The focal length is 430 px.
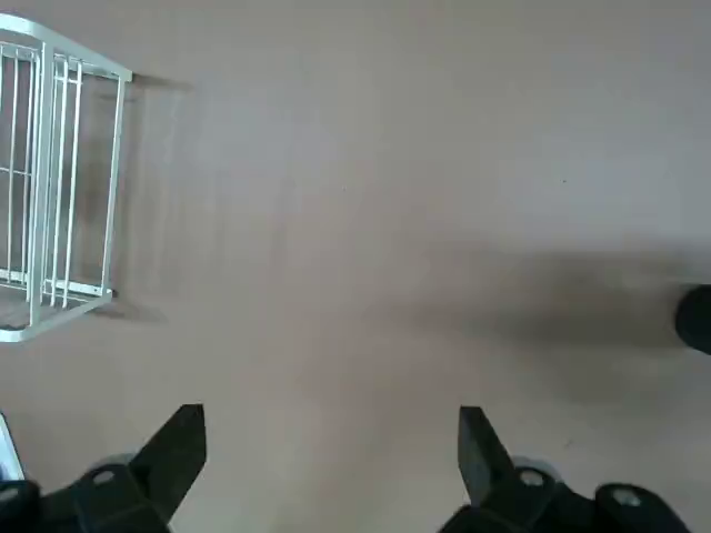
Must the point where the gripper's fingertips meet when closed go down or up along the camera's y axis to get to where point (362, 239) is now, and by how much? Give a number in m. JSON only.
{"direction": "up", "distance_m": 0.097}

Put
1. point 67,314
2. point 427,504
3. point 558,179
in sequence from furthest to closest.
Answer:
1. point 427,504
2. point 558,179
3. point 67,314

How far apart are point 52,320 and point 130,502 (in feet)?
1.667

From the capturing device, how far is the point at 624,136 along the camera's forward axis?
0.573 m

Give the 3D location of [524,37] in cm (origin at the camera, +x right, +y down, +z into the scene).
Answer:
(21.6, -30.4, 55.1)

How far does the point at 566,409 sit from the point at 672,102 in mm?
450

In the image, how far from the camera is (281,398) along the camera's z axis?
64.6 cm

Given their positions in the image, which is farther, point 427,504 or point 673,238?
point 427,504

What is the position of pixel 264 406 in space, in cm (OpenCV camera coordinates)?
(-13.9, 20.3, 64.9)

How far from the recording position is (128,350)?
63.4cm

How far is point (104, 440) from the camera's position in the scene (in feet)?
2.171

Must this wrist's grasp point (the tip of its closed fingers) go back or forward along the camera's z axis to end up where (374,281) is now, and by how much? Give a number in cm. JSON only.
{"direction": "forward", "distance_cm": 45.6}

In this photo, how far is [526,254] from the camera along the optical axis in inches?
23.77

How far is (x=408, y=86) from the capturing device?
564 mm

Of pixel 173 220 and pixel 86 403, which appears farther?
pixel 86 403

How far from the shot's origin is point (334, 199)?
0.592 metres

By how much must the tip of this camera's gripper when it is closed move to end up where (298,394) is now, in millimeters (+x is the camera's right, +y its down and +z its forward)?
(-80, 132, 489)

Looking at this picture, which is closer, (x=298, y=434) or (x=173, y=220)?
(x=173, y=220)

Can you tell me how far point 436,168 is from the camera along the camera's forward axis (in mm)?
583

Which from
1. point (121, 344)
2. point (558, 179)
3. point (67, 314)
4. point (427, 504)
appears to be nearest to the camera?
point (67, 314)

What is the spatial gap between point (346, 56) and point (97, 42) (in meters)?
0.325

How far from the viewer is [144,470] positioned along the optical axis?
10.6cm

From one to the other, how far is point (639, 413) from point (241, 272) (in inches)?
24.75

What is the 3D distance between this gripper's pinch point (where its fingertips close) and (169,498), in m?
0.059

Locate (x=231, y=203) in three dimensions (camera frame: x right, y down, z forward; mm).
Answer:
(-173, -95, 594)

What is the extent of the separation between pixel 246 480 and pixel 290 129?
1.751 ft

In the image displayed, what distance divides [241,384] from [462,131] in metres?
0.479
